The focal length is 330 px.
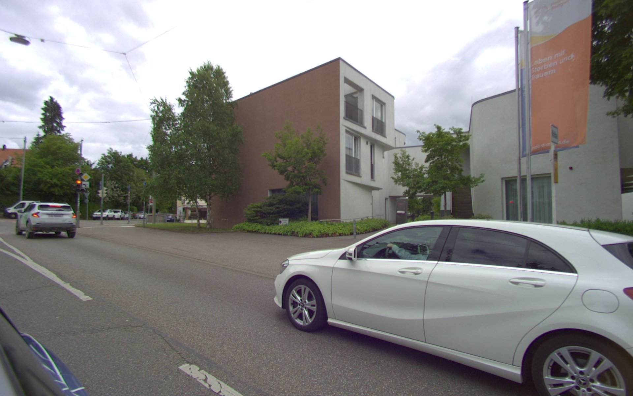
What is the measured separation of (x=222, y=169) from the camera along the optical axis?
75.9 feet

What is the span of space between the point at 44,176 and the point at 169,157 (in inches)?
1319

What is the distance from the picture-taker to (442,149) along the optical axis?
1655 cm

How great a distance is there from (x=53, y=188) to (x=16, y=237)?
33042mm

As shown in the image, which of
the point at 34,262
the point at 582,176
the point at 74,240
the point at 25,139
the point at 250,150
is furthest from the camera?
the point at 25,139

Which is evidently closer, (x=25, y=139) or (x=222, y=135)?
(x=222, y=135)

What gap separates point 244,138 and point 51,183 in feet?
106

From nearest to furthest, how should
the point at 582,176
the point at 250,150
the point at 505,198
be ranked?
the point at 582,176, the point at 505,198, the point at 250,150

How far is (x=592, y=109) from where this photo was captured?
7413 mm

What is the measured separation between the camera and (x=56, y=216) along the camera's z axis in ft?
48.6

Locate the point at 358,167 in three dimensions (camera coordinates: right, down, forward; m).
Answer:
(3.05, -1.88, 21.48)

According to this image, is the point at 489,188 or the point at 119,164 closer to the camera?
the point at 489,188

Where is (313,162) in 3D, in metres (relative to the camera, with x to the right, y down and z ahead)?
(0.11, -1.87, 18.21)

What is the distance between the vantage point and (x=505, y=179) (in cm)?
1674

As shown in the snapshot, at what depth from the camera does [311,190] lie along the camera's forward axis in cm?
1829

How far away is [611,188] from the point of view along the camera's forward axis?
13.1 metres

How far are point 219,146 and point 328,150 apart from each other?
6.82 meters

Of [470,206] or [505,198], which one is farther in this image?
[470,206]

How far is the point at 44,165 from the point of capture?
43566 millimetres

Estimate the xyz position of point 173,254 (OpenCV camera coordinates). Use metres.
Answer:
(-4.73, 1.93, 11.28)

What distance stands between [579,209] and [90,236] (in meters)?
23.8

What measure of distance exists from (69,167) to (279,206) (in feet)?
134

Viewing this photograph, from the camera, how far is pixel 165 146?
22.2 metres
